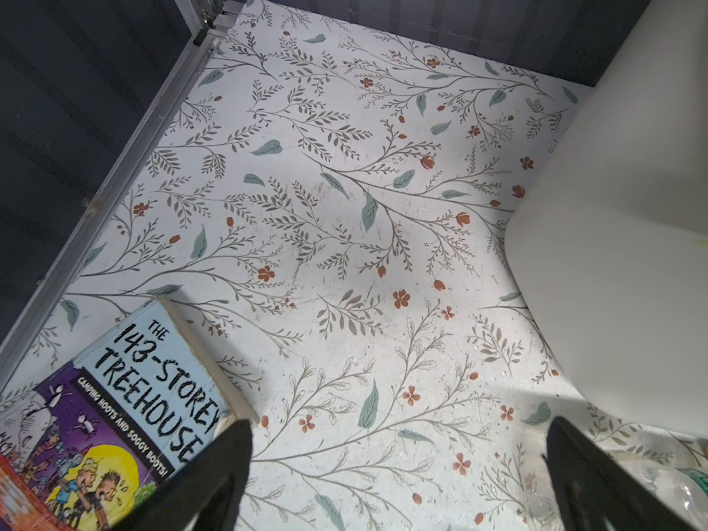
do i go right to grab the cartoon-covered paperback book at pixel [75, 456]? no
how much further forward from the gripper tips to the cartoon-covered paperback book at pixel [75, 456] 6.6 centimeters.
